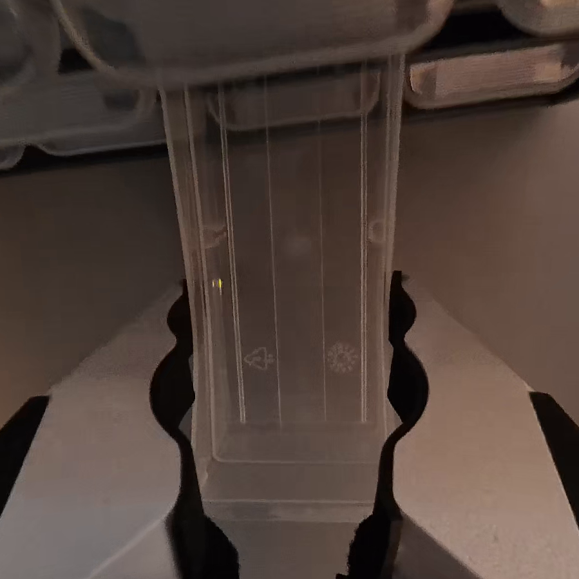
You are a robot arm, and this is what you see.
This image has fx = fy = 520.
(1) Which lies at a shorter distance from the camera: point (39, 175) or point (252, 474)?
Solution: Point (252, 474).
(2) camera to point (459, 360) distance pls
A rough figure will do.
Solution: Approx. 0.10 m.
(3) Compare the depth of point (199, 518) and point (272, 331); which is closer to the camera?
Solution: Point (199, 518).
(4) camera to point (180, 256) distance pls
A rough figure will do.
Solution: Approx. 0.23 m.
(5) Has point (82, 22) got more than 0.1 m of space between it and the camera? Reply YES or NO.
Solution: NO.
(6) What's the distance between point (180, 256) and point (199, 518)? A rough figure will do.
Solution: Approx. 0.17 m.
